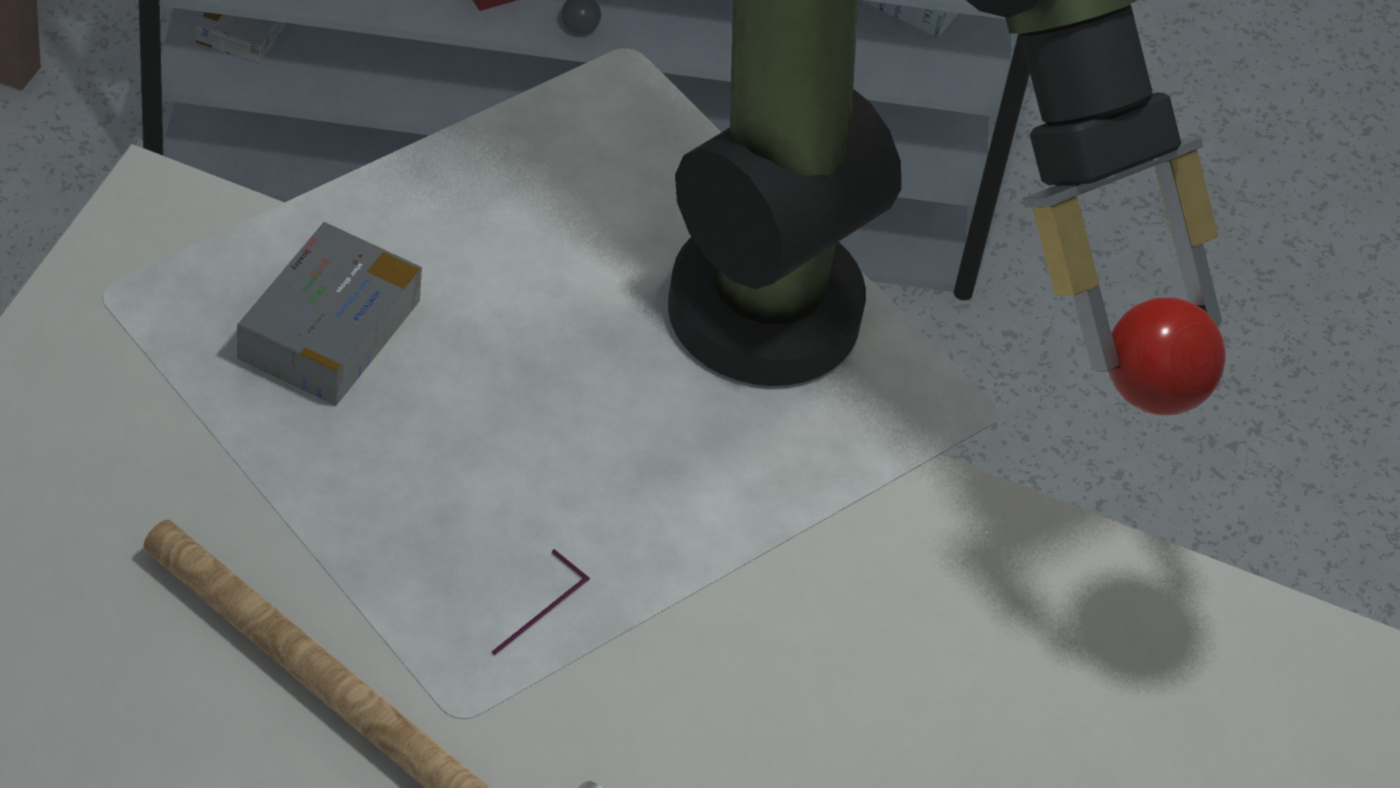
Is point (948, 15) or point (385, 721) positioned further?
point (948, 15)

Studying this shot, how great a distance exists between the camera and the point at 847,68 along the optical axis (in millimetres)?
2063

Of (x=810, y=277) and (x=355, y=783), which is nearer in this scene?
(x=355, y=783)

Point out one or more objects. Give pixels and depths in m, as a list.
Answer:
- hex key (550, 606): 2.073 m

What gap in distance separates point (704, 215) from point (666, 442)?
0.503 ft

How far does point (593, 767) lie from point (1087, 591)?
0.36 metres

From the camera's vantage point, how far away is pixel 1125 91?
1891 millimetres

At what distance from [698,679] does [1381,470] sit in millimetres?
1477

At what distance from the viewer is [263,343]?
2.15 metres

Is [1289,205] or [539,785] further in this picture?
[1289,205]

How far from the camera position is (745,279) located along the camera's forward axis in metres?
2.15

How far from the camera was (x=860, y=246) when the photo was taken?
3460 millimetres

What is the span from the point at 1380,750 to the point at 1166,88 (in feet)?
5.59

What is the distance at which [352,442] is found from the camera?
2.15 m

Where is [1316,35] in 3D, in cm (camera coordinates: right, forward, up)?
(70.6, 376.4, 41.1)

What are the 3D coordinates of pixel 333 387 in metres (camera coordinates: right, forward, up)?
(-0.240, 2.149, 0.004)

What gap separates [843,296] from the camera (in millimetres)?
2226

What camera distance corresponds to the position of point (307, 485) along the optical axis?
2118mm
